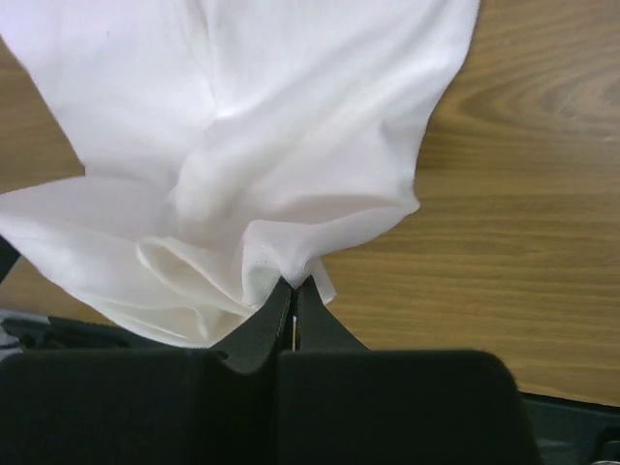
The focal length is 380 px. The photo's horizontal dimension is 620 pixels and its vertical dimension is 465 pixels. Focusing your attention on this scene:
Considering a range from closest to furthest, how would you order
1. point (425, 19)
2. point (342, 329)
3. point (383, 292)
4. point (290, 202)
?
point (342, 329), point (425, 19), point (290, 202), point (383, 292)

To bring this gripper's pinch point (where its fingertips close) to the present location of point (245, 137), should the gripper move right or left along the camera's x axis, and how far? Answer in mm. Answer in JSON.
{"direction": "left", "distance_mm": 29}

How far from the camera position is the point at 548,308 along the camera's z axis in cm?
20.3

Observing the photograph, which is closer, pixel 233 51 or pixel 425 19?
pixel 425 19

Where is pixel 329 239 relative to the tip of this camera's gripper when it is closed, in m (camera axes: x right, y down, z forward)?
(0.014, -0.017, 0.023)

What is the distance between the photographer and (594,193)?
16.4 cm

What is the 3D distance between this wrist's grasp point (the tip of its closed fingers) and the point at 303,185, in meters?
0.07

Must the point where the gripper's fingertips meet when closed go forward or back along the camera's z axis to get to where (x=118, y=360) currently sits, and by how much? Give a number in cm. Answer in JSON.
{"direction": "back", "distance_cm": 11.5}

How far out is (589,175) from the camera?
16.1cm

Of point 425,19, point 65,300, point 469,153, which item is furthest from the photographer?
point 65,300

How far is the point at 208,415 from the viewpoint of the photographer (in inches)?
1.52

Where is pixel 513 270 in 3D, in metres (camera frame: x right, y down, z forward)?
(0.105, 0.019, 0.198)

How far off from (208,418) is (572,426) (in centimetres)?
29.3

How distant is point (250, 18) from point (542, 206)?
0.16m

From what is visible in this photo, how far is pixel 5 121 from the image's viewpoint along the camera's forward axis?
0.26 m

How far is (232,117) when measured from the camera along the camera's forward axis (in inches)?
7.81

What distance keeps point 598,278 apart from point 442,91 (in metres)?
0.12

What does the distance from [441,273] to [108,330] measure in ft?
1.10

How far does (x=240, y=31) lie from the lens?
0.568 feet

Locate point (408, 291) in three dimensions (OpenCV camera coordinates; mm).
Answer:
(58, 34, 229)

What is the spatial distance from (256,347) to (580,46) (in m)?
0.16

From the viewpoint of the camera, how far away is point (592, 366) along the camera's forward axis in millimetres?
214

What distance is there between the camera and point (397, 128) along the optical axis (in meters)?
0.17

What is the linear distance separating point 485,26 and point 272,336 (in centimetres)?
14.1

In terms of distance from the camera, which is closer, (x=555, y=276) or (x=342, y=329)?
(x=342, y=329)

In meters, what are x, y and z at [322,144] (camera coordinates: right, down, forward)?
(0.005, -0.044, 0.186)

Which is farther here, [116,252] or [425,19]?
[116,252]
